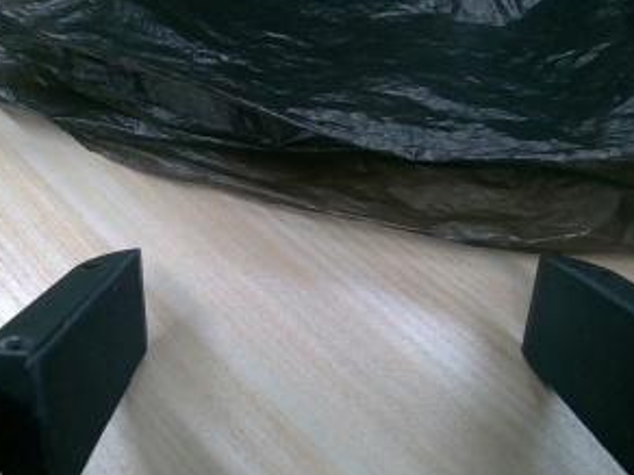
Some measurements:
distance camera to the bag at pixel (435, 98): 4 inches
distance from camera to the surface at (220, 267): 4 inches
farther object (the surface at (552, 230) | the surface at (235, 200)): The surface at (235, 200)
